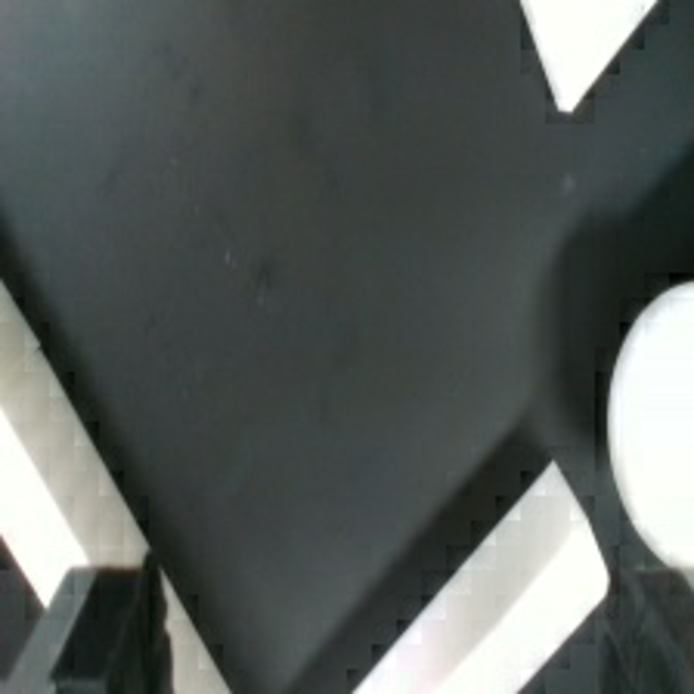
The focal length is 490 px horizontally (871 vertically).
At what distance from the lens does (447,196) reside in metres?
0.19

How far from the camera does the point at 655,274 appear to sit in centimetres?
20.0

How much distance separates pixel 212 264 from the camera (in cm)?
19.2

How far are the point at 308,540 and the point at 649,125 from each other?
0.17 meters

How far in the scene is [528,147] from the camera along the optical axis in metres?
0.19

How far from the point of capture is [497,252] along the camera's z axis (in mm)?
196

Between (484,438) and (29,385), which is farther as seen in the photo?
(484,438)

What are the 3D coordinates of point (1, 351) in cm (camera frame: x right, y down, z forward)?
(-12.6, 0.2, 17.6)

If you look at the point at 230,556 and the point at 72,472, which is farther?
the point at 230,556

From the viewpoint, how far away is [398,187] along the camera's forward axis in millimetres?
190

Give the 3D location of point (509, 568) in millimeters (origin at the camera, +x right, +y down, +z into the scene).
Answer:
(64, 51, 198)

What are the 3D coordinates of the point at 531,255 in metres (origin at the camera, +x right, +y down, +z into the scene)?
(0.072, -0.019, 0.197)

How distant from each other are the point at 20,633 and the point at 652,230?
283mm

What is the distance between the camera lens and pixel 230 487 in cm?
20.8

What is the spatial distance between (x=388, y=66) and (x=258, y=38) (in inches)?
1.90

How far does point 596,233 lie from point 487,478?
0.07m

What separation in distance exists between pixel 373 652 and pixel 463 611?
45 millimetres

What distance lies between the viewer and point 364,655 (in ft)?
0.73

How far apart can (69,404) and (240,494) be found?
70mm

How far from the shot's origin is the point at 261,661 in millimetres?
222
